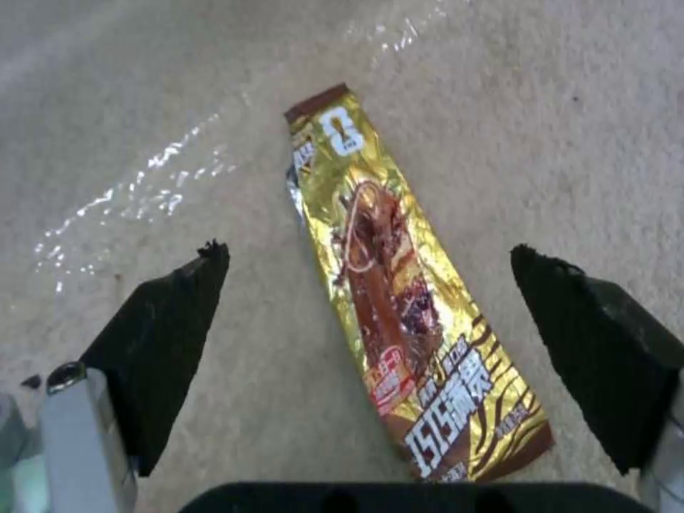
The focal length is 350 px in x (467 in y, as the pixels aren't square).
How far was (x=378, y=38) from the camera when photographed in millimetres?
269

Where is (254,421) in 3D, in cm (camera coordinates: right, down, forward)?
(-5.1, 7.0, 19.8)

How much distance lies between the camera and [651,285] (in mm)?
200

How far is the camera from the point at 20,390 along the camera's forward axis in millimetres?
212

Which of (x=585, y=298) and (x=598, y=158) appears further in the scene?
(x=598, y=158)

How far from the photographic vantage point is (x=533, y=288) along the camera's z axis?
0.113 metres

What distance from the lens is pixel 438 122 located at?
243 mm

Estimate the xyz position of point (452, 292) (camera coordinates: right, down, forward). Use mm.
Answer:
(64, 15, 200)

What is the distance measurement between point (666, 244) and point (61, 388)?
285 mm

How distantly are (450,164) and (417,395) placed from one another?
0.387ft

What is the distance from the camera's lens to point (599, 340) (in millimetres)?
85

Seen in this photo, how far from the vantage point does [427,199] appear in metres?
0.227

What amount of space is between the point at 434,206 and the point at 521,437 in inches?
4.35

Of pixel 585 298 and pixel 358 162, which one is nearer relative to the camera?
pixel 585 298

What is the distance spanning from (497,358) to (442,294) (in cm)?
3.8

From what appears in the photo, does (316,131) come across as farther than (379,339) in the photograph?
Yes

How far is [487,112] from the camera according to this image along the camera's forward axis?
0.795 ft

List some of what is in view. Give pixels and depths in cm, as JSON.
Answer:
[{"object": "wrapper", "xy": [399, 300], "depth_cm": 20.1}]
